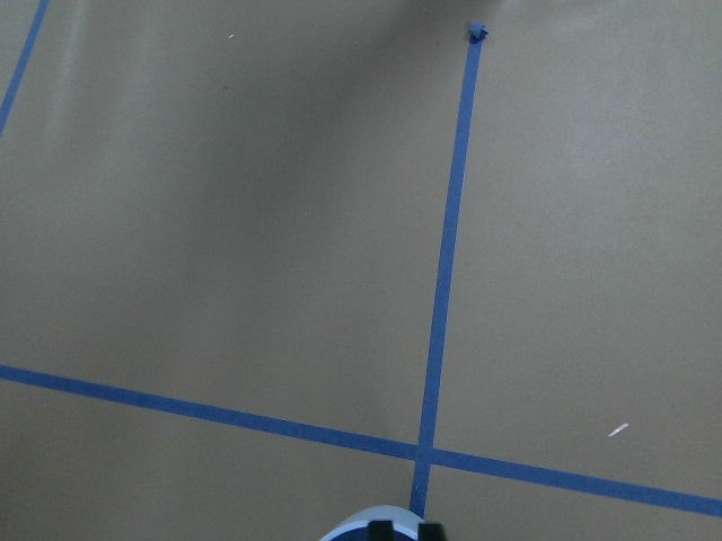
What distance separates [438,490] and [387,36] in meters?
0.35

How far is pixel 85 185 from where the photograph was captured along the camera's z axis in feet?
1.41

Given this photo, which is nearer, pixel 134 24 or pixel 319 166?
pixel 319 166

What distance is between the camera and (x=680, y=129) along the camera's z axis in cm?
37.9

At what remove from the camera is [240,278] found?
0.39 metres

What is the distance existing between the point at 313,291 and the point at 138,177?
0.581 ft

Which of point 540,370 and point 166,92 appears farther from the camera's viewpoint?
point 166,92

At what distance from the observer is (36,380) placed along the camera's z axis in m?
0.39

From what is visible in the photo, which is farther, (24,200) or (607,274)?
(24,200)

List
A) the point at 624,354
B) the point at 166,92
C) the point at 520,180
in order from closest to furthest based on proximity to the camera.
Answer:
the point at 624,354, the point at 520,180, the point at 166,92

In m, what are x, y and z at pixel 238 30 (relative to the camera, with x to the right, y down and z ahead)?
(-0.106, -0.205, 0.449)

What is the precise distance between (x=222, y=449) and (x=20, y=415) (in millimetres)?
159

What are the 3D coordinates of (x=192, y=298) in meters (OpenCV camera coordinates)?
(-0.128, 0.022, 0.392)

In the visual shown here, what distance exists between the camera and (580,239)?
368mm

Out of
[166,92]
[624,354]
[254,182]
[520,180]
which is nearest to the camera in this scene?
[624,354]

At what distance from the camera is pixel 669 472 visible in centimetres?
32.4

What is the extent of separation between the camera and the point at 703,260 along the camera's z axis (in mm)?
354

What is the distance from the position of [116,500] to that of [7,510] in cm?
8.3

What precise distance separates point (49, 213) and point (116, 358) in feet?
0.46

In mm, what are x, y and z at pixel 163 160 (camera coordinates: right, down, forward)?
(-162, -88, 425)

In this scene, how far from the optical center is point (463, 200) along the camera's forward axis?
0.39 metres

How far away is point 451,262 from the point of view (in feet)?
1.23

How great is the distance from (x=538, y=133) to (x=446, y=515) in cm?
27.8
